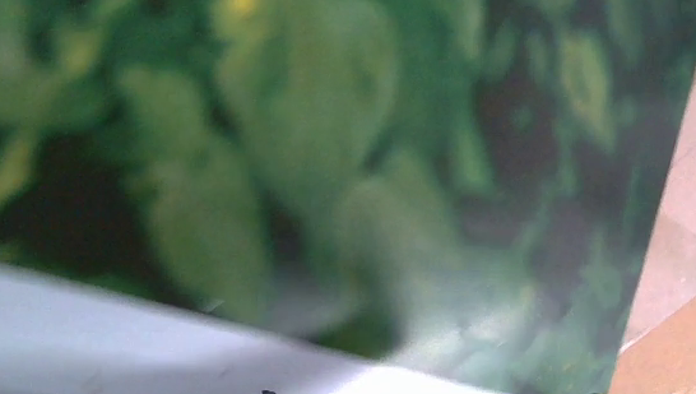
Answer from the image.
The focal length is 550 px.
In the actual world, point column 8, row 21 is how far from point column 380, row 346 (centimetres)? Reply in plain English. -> The real-world distance between point column 8, row 21 and point column 380, row 346 is approximately 8.0 cm.
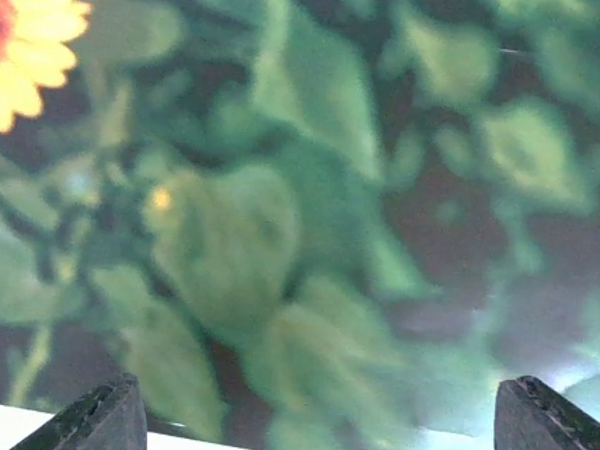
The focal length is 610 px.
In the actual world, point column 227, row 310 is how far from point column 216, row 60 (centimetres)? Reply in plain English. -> The real-world distance between point column 227, row 310 and point column 216, row 60 is approximately 5.6 cm.
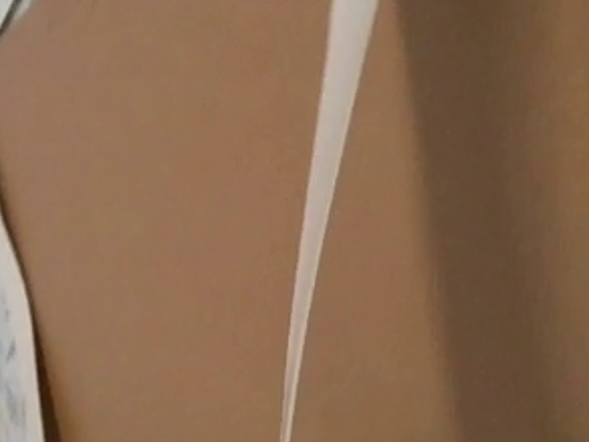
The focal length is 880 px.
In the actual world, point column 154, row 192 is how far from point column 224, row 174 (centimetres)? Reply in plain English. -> The real-world distance between point column 154, row 192 and point column 224, row 174 is approximately 5.0 cm.
